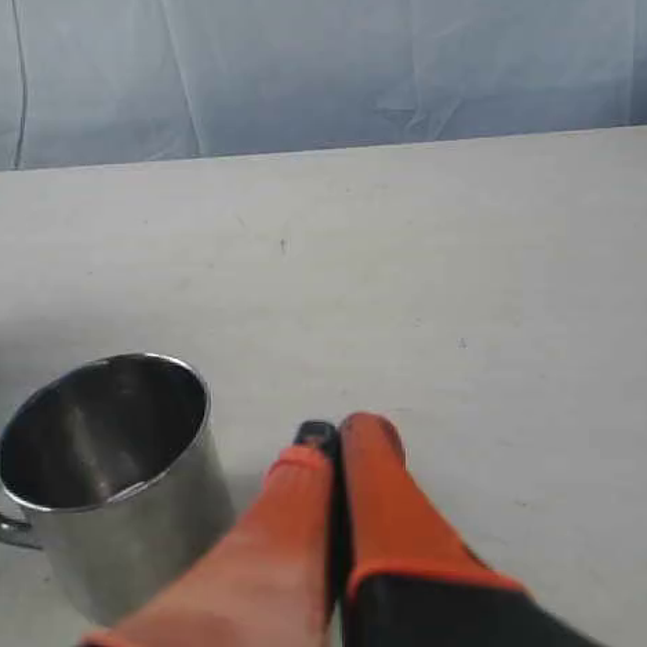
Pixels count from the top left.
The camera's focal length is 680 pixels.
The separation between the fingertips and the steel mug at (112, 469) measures 9.1 in.
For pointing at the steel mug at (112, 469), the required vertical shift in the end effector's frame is down.
